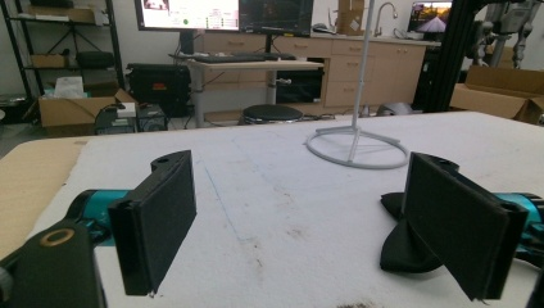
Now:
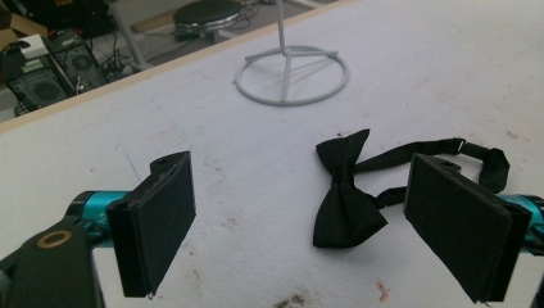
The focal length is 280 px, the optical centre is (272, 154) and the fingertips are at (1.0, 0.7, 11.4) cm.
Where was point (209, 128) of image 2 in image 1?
[280, 167]
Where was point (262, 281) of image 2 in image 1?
[325, 284]
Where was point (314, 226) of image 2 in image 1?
[381, 253]
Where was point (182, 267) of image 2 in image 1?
[246, 254]
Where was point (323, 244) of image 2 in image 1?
[391, 266]
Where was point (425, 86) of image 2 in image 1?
[487, 178]
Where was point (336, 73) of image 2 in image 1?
[398, 155]
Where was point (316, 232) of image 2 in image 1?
[383, 257]
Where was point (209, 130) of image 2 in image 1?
[280, 168]
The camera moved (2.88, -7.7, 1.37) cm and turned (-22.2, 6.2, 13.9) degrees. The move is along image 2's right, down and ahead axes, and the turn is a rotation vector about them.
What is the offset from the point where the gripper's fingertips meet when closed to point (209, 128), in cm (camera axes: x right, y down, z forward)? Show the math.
Same point in image 1: (280, 167)
Lens distortion: small
With the camera's turn undone = (280, 167) rotated by (22.2, -6.2, -13.9) degrees = (238, 57)
Shift in y = 57 - 128 = -71 px
Pixels from centre = 57 - 154 = -97 px
Depth = (focal length · move down - pixels from centre · move ahead) / shift = (280 · (-7.7) - (-97) · 1.37) / (-71) = (-2156 - (-132.89)) / (-71) = -2023.11 / (-71) = 28.5 cm
Right of the camera = (x - centre x) · depth / focal length = (209 - 272) · 28.5 / 280 = -6.4 cm
Down from the camera = (y - centre y) · depth / focal length = (128 - 154) · 28.5 / 280 = -2.6 cm
Offset = (right, down, depth) - fingertips = (-6.4, -2.6, 28.5) - (1.0, 0.7, 11.4) = (-7.4, -3.3, 17.1) cm
Would closing now pinch that exact spot? no
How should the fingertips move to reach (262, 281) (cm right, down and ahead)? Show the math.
Same point in image 1: (325, 284)
Lens distortion: small
With the camera's turn undone = (325, 284) rotated by (22.2, -6.2, -13.9) degrees = (305, 156)
Shift in y = 156 - 281 = -125 px
Pixels from centre = 156 - 154 = 2 px
Depth = (focal length · move down - pixels from centre · move ahead) / shift = (280 · (-7.7) - 2 · 1.37) / (-125) = (-2156 - 2.74) / (-125) = -2158.74 / (-125) = 17.3 cm
Right of the camera = (x - centre x) · depth / focal length = (262 - 272) · 17.3 / 280 = -0.6 cm
Down from the camera = (y - centre y) · depth / focal length = (281 - 154) · 17.3 / 280 = 7.8 cm
Offset = (right, down, depth) - fingertips = (-0.6, 7.8, 17.3) - (1.0, 0.7, 11.4) = (-1.6, 7.1, 5.9) cm
Would closing now pinch that exact spot? no
